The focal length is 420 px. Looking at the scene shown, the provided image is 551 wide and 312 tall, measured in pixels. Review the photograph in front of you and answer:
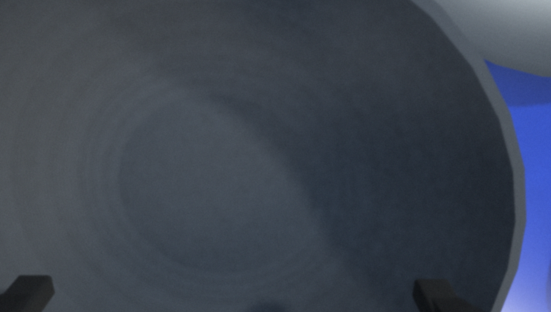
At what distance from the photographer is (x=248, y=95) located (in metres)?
0.152

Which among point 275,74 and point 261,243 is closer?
point 275,74

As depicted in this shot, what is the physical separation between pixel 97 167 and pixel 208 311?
80mm

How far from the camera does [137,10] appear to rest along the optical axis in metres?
0.126

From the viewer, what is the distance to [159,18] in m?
0.129

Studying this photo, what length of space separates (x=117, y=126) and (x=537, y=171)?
16.6 cm

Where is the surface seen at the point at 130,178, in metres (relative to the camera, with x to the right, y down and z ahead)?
(-0.058, 0.009, 0.166)

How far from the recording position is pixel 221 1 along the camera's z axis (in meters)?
0.124

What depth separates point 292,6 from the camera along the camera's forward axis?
0.396 ft

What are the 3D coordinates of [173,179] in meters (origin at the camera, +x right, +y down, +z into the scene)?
(-0.041, 0.010, 0.166)

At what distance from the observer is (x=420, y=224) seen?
151 millimetres

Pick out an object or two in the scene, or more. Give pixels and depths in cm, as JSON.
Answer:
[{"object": "bowl", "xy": [224, 152], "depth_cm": 16.1}]

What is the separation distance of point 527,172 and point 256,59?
0.116 m

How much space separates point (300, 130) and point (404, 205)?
4.7cm

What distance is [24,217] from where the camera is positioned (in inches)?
6.15

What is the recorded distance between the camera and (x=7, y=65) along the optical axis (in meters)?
0.125
